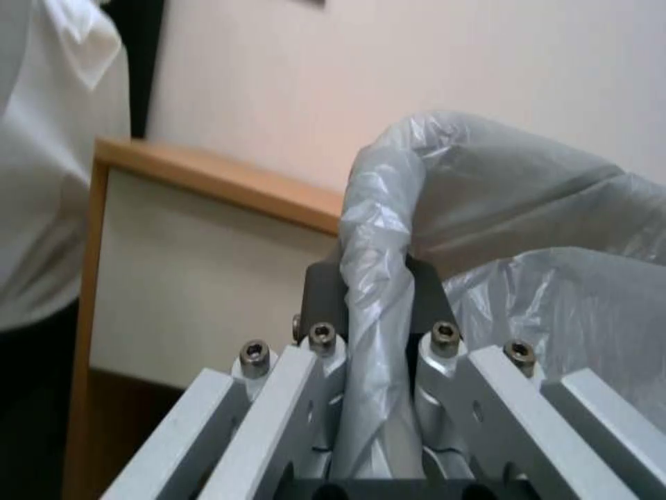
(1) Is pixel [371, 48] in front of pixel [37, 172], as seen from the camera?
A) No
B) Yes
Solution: A
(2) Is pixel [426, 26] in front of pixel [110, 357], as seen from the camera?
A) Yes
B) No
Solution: B
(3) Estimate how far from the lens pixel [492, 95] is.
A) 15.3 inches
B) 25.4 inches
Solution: B
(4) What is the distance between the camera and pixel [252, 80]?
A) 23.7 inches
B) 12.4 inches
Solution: A
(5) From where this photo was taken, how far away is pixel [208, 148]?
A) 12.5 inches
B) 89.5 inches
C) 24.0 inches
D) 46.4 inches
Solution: C
